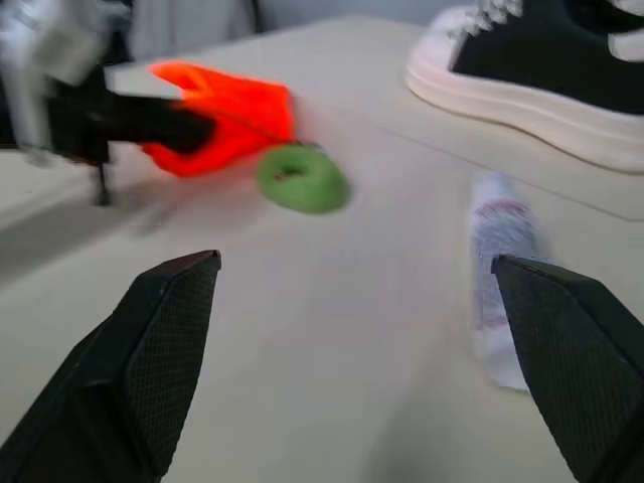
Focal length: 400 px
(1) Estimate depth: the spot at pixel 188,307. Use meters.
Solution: About 0.079 m.
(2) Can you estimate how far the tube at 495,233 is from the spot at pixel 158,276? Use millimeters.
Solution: ~178 mm
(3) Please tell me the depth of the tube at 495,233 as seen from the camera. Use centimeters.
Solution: About 20.4 cm.
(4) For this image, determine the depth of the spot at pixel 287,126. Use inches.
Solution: The spot at pixel 287,126 sits about 13.6 in away.
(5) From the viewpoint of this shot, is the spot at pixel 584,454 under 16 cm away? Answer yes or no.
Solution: yes
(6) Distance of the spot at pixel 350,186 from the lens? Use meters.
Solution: Depth: 0.293 m.
